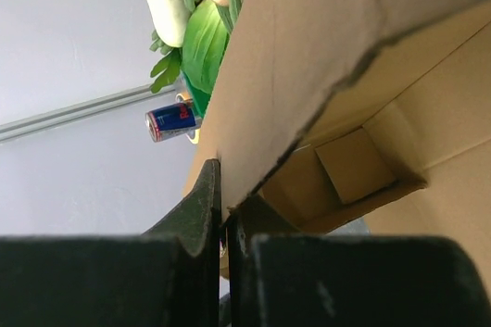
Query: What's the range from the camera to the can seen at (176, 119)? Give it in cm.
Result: 57.9 cm
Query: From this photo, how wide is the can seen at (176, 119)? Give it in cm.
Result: 4.9 cm
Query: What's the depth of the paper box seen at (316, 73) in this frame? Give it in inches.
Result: 2.6 in
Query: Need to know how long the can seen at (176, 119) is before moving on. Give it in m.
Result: 0.081 m
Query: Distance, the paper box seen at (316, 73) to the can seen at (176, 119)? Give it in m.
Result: 0.523 m
